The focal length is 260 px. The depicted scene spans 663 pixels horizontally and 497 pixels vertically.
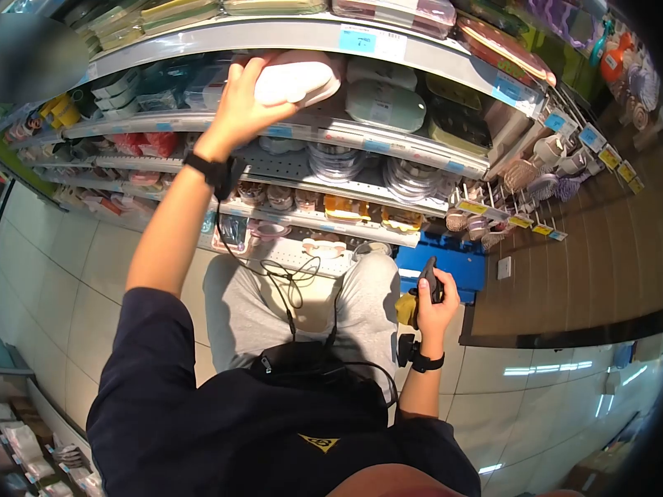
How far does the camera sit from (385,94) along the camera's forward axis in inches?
14.54

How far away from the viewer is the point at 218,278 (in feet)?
1.940

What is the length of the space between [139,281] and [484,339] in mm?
1302

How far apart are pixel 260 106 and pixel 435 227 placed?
1.002m

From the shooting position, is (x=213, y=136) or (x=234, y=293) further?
(x=234, y=293)

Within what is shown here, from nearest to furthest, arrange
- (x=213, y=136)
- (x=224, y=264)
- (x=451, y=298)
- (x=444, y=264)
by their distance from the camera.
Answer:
(x=213, y=136) < (x=451, y=298) < (x=224, y=264) < (x=444, y=264)

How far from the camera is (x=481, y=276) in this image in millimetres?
1118

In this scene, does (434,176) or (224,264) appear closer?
(434,176)

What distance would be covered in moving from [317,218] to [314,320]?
582 millimetres

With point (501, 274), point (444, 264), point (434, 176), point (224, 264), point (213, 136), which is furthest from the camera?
point (444, 264)

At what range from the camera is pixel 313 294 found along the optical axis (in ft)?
5.535

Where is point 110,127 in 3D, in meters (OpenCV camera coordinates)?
(-0.556, -0.308, 0.406)

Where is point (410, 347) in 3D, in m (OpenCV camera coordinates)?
(0.162, 0.198, 0.466)

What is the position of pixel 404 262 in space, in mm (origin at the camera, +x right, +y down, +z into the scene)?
(330, 62, 1113)

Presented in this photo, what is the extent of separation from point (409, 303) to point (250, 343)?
1.144 ft

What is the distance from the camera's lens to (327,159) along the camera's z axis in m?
0.569

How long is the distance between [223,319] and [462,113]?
0.687 metres

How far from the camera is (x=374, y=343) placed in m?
0.505

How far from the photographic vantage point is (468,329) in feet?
3.683

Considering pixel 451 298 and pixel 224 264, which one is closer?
pixel 451 298

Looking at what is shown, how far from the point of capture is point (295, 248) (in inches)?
43.37

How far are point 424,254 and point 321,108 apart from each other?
34.84 inches

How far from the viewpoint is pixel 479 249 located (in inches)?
44.41
